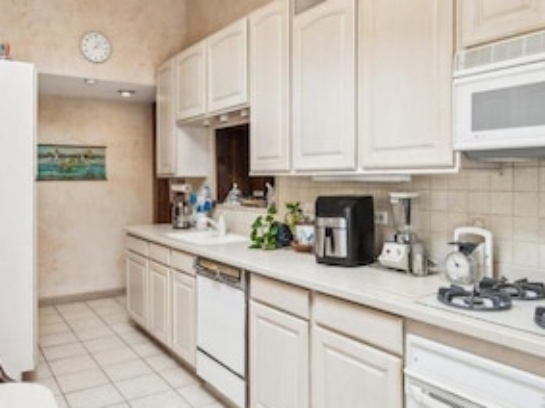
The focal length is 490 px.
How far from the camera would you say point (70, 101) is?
189 inches

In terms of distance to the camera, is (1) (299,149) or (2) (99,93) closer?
(1) (299,149)

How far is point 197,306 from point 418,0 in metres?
2.15

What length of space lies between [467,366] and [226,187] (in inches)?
111

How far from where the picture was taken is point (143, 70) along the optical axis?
14.3 ft

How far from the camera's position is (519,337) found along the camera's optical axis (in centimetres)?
148

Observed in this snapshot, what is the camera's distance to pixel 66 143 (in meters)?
4.81

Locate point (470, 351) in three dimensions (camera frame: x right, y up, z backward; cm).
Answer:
(63, -47, -162)

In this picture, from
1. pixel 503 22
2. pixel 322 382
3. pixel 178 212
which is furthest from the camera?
pixel 178 212

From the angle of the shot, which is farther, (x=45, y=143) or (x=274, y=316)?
(x=45, y=143)

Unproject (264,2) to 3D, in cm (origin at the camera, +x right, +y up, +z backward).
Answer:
(-6, 152, -364)

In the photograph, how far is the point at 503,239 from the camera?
7.24 ft

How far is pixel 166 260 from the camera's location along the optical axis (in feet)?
11.5

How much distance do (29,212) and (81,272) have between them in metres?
2.01

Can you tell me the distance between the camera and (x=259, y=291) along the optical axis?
2.58m

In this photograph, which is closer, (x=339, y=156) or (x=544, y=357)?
(x=544, y=357)

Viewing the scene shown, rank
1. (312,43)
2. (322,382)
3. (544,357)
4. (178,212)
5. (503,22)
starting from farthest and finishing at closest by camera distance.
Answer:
(178,212) → (312,43) → (322,382) → (503,22) → (544,357)

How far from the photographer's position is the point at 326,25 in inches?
102

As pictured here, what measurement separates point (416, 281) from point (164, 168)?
286 cm

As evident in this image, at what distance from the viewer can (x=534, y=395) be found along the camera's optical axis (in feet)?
4.76

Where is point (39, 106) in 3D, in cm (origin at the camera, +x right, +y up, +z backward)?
(-227, 95, -466)

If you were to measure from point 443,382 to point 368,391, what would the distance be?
1.25 ft

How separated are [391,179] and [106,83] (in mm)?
2861
